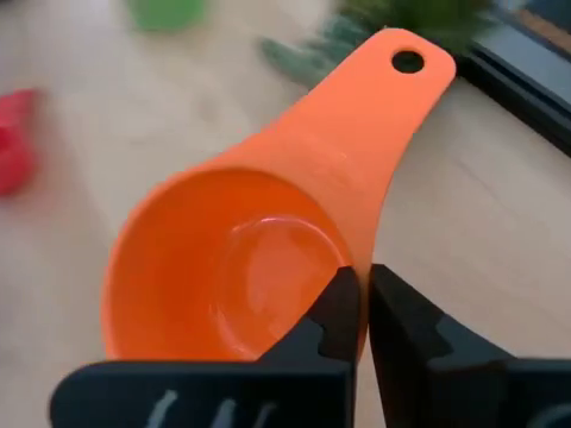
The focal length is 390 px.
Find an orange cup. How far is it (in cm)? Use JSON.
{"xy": [239, 238], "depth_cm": 14.0}
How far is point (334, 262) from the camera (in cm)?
13.3
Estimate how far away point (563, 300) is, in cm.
22.4
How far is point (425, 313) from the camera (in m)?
0.074
